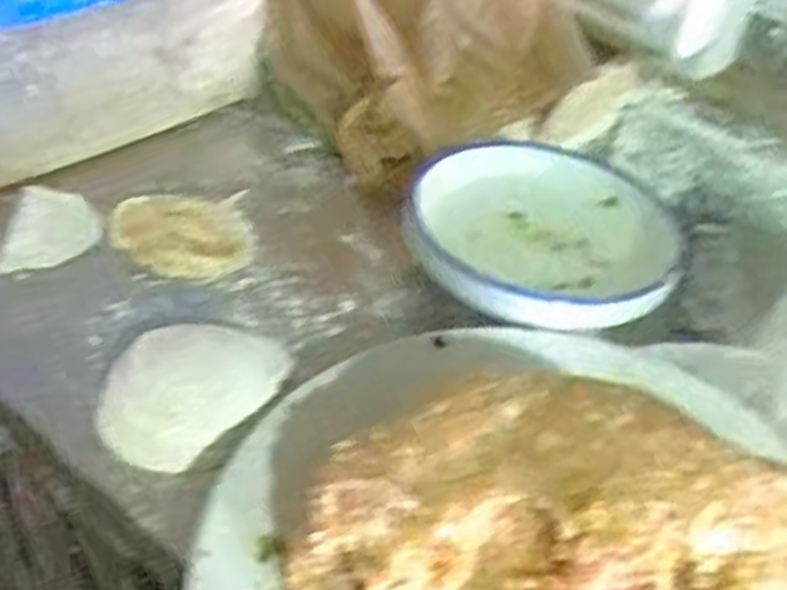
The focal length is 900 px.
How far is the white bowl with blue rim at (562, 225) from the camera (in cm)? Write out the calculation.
Edges: (405, 200), (685, 271)
Real size ≈ 16.9 cm
Size in pixels = sqrt((685 - 405)^2 + (271 - 200)^2) = 289 px
Depth = focal length * real size / size in pixels = 900 * 16.9 / 289 = 52.6 cm
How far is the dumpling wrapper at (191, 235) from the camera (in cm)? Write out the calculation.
Edges: (110, 241), (255, 235)
Real size ≈ 8.6 cm
Size in pixels = sqrt((255 - 110)^2 + (241 - 235)^2) = 145 px
Depth = focal length * real size / size in pixels = 900 * 8.6 / 145 = 53.4 cm
